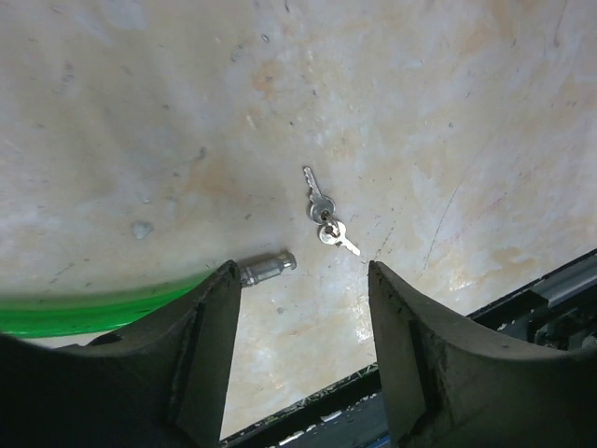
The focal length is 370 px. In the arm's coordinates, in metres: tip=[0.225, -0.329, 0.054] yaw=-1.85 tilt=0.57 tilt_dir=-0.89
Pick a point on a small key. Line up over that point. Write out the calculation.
Small key: at (322, 209)
Spot straight below the gripper: (277, 231)
Offset right in the picture ≈ 0.024 m
Offset up in the picture ≈ 0.009 m
Picture right, in the arm's axes = (cos(yaw), sin(yaw)) = (cos(-1.85), sin(-1.85)) = (-0.276, -0.961)
Picture up, in the arm's axes = (-sin(yaw), cos(yaw)) = (0.961, -0.276)
Move = offset right × picture right + offset up × picture up = 0.024 × (-0.276, -0.961) + 0.009 × (0.961, -0.276) = (0.002, -0.026) m
New position = tip + move = (0.225, -0.329) + (0.002, -0.026) = (0.227, -0.355) m
Distance to move = √(0.002² + (-0.026)²) = 0.026 m
Lined up to begin with (within 0.02 m)? 0.026 ≥ 0.02, so no
